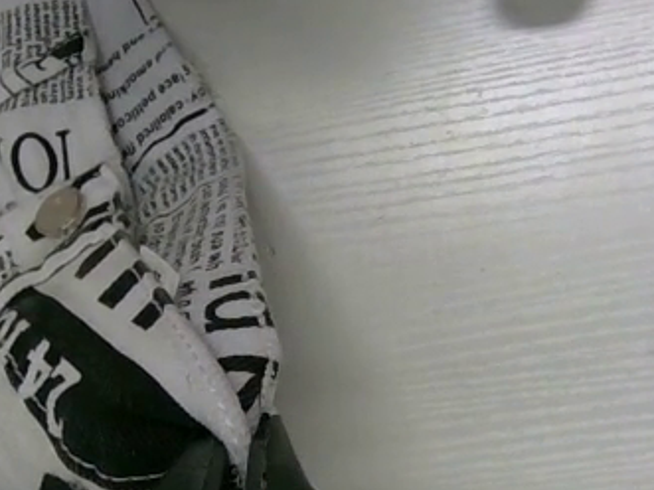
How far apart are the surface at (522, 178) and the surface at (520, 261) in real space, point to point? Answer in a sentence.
It's about 2.5 cm.

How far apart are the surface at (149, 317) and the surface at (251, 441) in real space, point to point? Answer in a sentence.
It's about 4.8 cm.

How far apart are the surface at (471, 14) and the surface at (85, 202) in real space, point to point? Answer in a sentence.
It's about 12.9 cm.

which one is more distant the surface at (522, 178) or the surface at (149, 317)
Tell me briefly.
The surface at (522, 178), I'd say.

